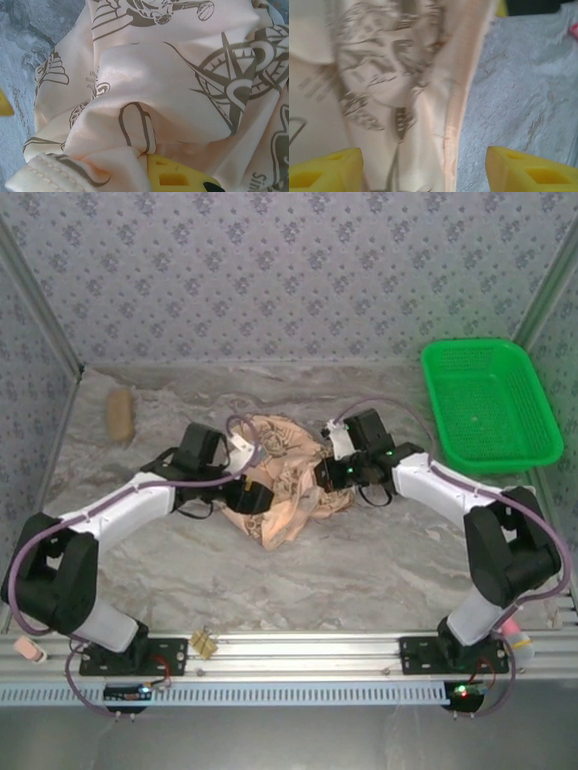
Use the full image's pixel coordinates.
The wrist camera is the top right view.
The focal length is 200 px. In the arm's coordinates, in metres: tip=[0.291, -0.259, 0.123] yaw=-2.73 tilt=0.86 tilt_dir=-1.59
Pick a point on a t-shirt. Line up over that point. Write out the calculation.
T-shirt: pixel (392, 72)
Spot straight below the gripper: (389, 155)
Error right in the picture ≈ -0.004 m
Error up in the picture ≈ 0.058 m
Picture right, in the arm's axes = (cos(yaw), sin(yaw)) = (cos(-2.73), sin(-2.73)) = (-0.916, -0.400)
Picture up, in the arm's axes = (-sin(yaw), cos(yaw)) = (0.400, -0.916)
Move = error right · picture right + error up · picture up = -0.004 · (-0.916, -0.400) + 0.058 · (0.400, -0.916) = (0.027, -0.052) m
Target = tip + move = (0.291, -0.259) + (0.027, -0.052) = (0.318, -0.311) m
Distance to move = √(0.027² + (-0.052)²) = 0.059 m
Lined up already (within 0.02 m)? 0.059 ≥ 0.02, so no
